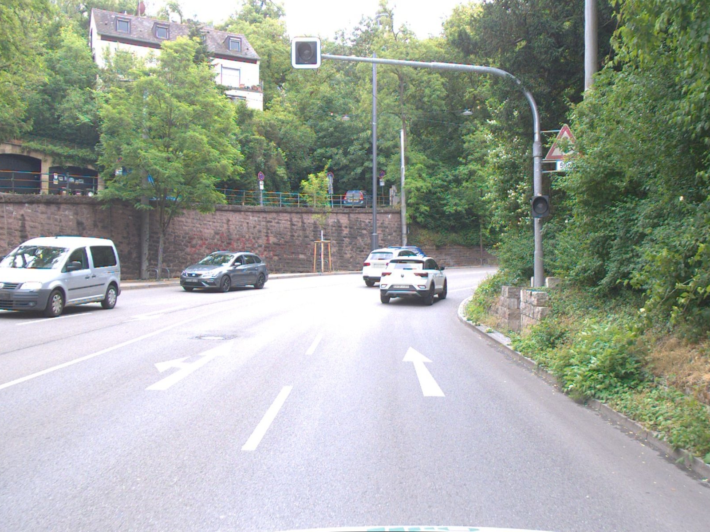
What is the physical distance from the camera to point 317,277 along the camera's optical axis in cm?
3828

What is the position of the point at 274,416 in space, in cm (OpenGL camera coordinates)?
(-80, -144, -720)

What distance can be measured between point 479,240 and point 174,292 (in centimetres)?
3193

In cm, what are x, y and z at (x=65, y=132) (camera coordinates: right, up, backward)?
(-1844, 815, -4654)

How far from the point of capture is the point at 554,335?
37.1 ft

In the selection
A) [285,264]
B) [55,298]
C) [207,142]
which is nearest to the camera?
[55,298]

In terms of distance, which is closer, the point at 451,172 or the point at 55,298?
the point at 55,298

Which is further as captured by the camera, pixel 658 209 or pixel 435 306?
pixel 435 306

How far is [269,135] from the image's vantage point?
5518 centimetres

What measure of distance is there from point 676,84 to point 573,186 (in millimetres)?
3488

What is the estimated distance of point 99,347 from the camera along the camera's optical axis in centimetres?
1227

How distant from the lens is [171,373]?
9.81 meters

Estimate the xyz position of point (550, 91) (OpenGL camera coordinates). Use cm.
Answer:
(421, 358, -1521)

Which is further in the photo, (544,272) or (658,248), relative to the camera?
(544,272)

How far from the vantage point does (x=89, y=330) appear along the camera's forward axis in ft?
48.2

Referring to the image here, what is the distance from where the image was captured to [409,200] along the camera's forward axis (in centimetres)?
5233

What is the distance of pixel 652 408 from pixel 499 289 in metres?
11.6

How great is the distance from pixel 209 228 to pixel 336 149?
1018 inches

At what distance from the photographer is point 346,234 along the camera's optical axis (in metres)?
47.4

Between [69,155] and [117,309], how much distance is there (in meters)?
26.7

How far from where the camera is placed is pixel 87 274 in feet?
60.6

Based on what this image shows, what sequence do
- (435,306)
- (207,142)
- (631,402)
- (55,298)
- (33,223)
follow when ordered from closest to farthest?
(631,402)
(55,298)
(435,306)
(33,223)
(207,142)

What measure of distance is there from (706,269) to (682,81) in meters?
2.13
